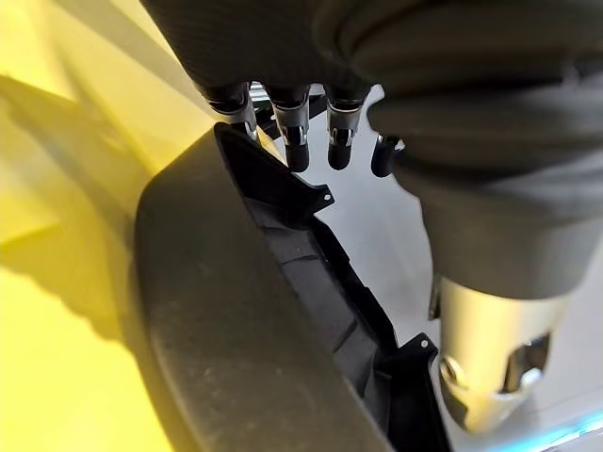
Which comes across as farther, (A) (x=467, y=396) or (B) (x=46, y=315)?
(A) (x=467, y=396)

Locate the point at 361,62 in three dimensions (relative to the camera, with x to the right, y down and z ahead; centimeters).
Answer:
(1.0, -3.4, 5.6)

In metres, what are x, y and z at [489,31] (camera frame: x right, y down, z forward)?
(0.025, -0.029, 0.040)

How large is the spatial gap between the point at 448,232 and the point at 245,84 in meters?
0.09

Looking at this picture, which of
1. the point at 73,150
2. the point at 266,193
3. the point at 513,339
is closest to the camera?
the point at 513,339

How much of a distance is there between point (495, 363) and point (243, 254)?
0.219 ft

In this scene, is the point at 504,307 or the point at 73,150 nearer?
the point at 504,307

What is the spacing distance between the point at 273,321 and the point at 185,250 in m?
0.03

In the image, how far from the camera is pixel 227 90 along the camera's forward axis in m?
0.10

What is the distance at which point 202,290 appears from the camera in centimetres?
7.6

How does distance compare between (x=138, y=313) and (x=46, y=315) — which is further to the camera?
(x=138, y=313)

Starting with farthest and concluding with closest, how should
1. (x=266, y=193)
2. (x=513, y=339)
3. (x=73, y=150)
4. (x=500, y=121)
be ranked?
(x=266, y=193)
(x=73, y=150)
(x=513, y=339)
(x=500, y=121)

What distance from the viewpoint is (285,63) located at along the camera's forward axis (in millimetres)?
75

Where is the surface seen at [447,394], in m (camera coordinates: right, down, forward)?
(0.041, 0.044, 0.087)

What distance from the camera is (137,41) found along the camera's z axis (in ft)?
0.52

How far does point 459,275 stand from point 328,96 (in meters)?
0.11

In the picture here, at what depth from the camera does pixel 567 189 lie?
0.05 metres

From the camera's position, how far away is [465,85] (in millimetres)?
47

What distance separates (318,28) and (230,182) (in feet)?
0.14

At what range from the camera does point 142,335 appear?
0.08 meters

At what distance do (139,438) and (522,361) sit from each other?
90mm

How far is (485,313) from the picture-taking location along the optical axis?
0.07 meters

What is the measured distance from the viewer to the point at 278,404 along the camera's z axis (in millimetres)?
64
